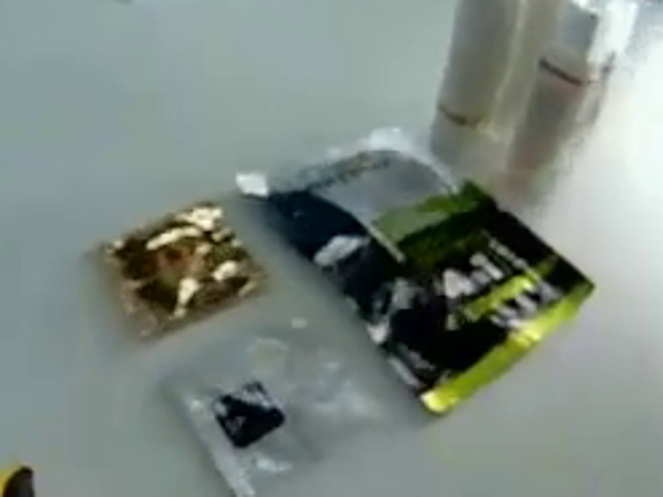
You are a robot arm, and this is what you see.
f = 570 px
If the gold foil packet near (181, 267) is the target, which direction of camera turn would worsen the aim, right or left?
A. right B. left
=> A.
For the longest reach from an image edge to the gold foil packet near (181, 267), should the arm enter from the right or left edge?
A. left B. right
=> B.
